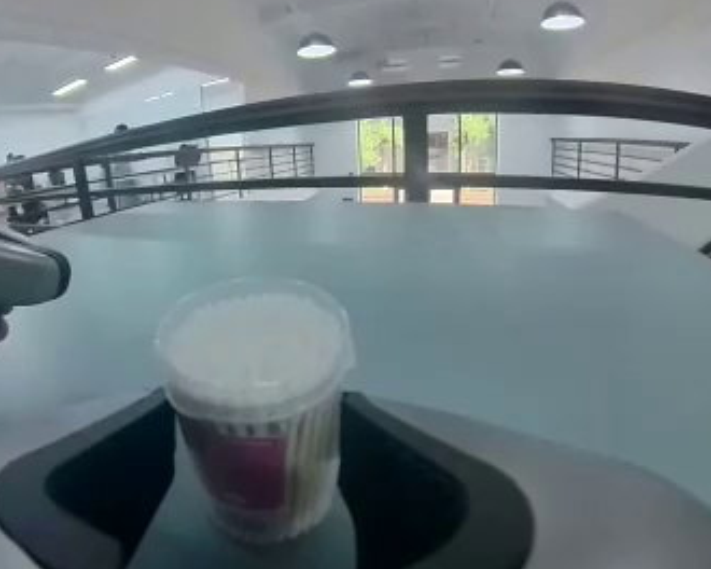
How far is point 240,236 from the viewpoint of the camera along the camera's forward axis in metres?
0.517

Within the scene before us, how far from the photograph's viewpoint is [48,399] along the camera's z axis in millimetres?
150

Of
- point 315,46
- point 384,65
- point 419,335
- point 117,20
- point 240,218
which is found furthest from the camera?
point 384,65

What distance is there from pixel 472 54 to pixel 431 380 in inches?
275.18

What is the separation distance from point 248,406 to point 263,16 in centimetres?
615.8

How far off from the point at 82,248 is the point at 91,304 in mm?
280

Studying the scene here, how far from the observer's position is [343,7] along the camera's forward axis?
163.78 inches

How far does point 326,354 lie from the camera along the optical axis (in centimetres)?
8.7

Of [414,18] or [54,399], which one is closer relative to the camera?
[54,399]

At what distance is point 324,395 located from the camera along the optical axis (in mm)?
84

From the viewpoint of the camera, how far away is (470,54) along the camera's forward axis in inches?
208.67

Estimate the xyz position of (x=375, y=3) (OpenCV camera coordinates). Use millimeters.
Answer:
(599, -4377, 4143)

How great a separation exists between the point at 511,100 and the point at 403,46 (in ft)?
20.172

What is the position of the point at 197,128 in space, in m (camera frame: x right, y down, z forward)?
(-0.480, -0.490, 0.855)

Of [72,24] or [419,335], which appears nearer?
[419,335]

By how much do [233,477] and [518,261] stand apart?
404 mm

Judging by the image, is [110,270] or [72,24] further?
[72,24]

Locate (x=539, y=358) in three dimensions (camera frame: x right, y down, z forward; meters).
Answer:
(0.132, 0.054, 0.232)

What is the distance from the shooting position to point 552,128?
587.8cm

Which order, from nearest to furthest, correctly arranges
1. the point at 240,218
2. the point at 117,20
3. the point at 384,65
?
the point at 240,218 < the point at 117,20 < the point at 384,65

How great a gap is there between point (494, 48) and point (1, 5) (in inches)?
287.89

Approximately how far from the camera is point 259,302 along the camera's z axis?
96 mm

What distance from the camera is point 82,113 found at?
14.870 ft
